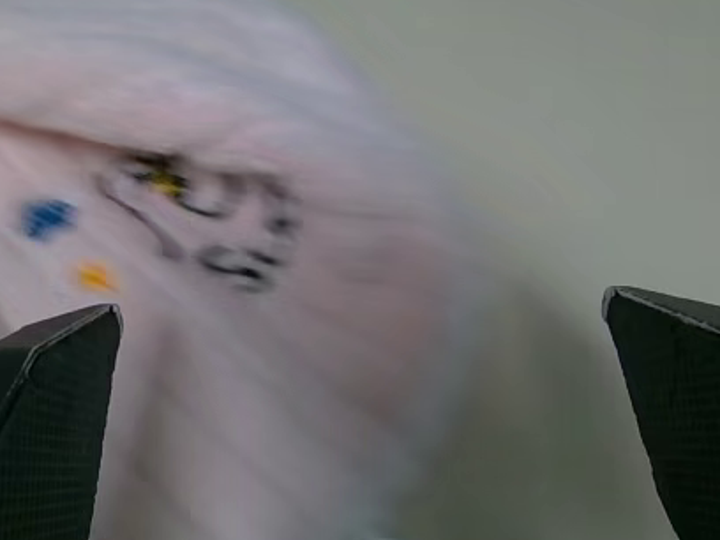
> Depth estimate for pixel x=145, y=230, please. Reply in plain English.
Close to 5.5 in.
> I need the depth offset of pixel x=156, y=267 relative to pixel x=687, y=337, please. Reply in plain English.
It's 1.9 in farther away.
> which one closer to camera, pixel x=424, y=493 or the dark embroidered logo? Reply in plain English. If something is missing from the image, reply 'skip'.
Looks like pixel x=424, y=493.
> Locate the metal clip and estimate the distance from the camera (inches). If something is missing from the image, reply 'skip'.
skip
